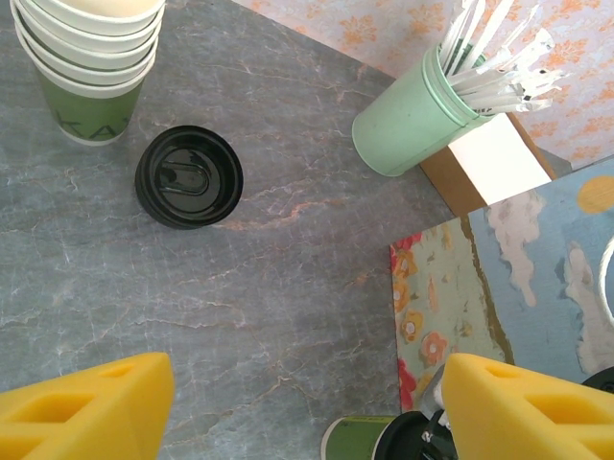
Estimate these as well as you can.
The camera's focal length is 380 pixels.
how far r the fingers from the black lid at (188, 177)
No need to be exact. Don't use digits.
twenty-eight centimetres
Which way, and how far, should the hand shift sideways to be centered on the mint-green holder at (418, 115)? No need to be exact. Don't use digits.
right: thirteen centimetres
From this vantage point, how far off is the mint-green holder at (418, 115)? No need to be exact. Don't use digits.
forty-three centimetres
